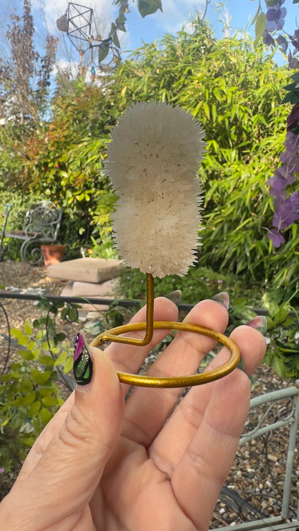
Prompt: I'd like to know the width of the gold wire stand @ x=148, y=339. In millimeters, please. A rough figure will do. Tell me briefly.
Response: About 53 mm.

